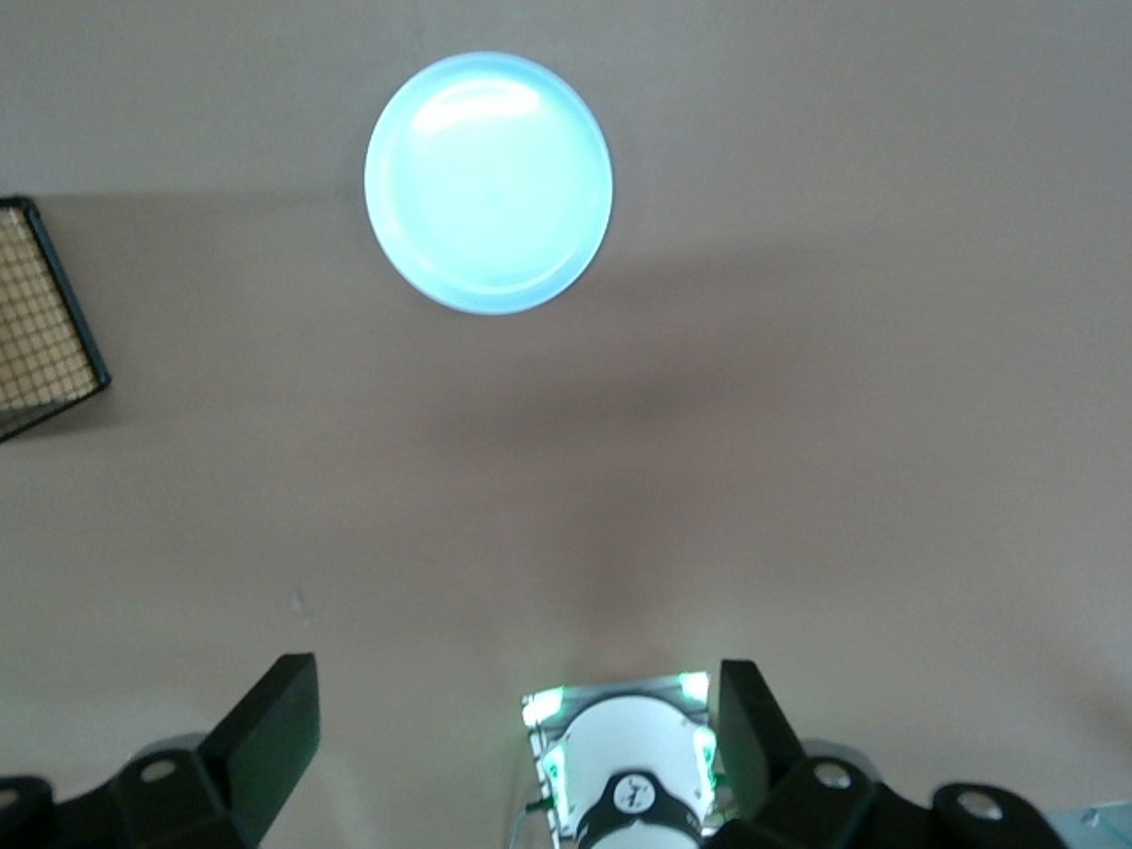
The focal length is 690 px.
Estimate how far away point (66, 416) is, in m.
0.595
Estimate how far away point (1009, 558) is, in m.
0.671
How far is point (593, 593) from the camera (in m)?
0.677
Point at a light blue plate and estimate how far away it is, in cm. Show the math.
Pixel: (489, 175)
Endpoints: (488, 53), (488, 313)
Apparent span = 313 − 53 = 260 px
Real span ≈ 19.0 cm
Depth = focal length × real span ÷ apparent span = 690 × 19.0 ÷ 260 = 50.4 cm
